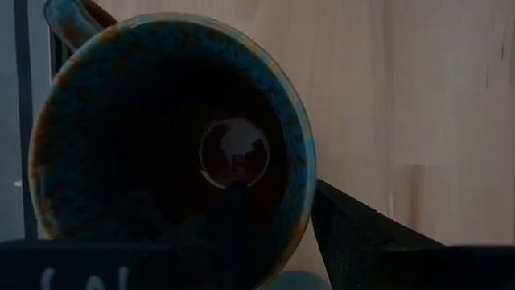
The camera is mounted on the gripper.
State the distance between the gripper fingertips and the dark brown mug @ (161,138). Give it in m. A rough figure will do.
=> 0.08 m.
